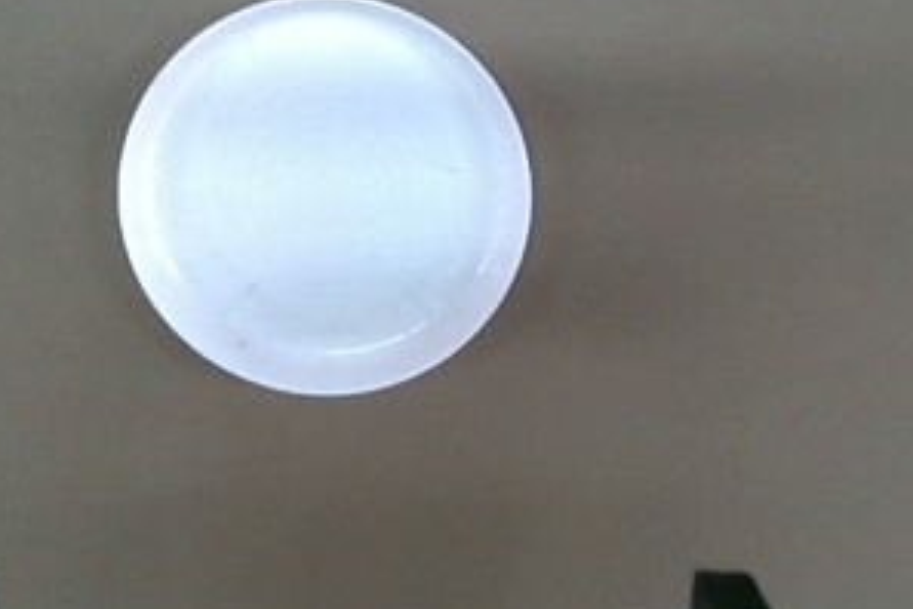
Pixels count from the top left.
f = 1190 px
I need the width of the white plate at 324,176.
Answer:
About 186 mm.
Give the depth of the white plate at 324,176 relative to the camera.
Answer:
About 547 mm.
